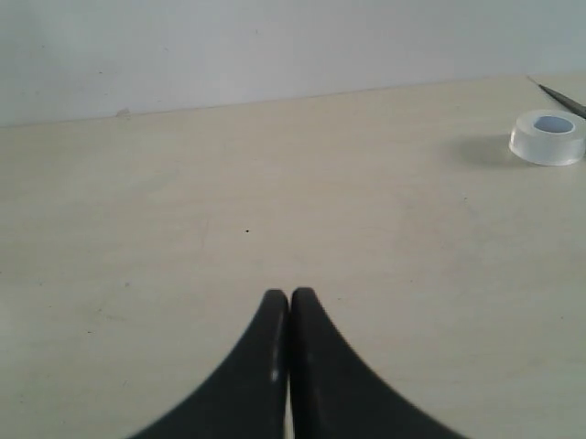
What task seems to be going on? Unclear; possibly approaching a tabletop
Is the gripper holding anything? No, it's empty
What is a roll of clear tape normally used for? It is used for sticking or sealing things together.
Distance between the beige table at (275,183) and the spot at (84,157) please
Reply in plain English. My estimate is 27.4 centimeters.
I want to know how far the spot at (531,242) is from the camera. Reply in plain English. Somewhere near 39.2 centimeters.
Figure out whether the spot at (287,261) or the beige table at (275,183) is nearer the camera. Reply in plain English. The spot at (287,261) is closest.
